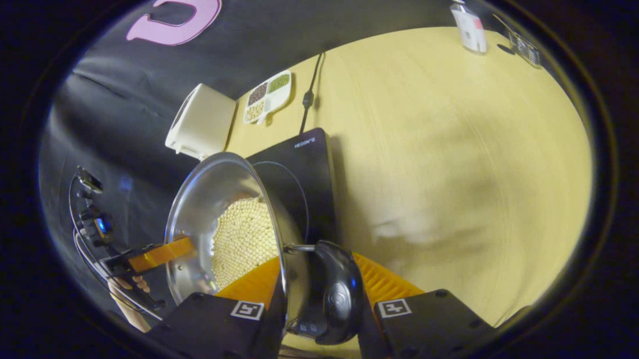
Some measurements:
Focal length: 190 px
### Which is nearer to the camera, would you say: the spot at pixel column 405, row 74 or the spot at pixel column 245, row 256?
spot at pixel column 245, row 256

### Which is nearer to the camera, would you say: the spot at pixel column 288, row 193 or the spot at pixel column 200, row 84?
spot at pixel column 288, row 193

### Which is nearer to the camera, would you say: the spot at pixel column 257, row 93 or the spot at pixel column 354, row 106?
spot at pixel column 354, row 106

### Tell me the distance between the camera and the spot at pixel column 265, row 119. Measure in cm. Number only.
41.5

